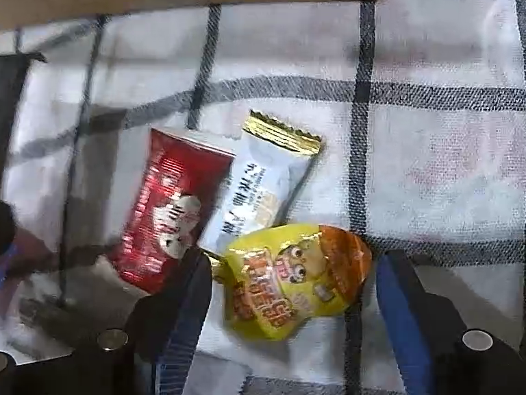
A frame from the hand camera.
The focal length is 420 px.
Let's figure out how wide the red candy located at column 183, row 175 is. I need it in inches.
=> 0.9 in
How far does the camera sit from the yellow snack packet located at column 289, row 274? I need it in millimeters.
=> 118 mm
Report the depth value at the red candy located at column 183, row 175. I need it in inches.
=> 5.2 in
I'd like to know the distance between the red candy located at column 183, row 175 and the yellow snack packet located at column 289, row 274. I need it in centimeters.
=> 4.6 cm
